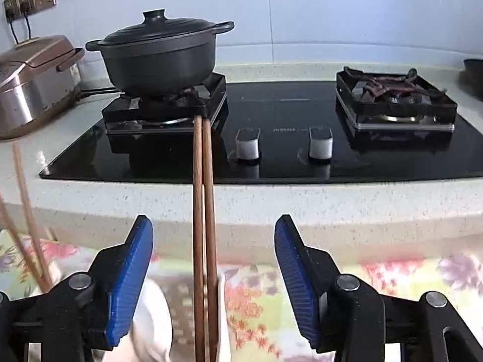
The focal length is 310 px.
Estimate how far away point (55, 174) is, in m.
0.46
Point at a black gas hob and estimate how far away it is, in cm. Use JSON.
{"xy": [283, 110], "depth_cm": 58.7}
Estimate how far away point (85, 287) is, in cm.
7.3
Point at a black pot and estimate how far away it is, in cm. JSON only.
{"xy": [159, 57], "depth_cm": 49.0}
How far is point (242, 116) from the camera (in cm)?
58.2
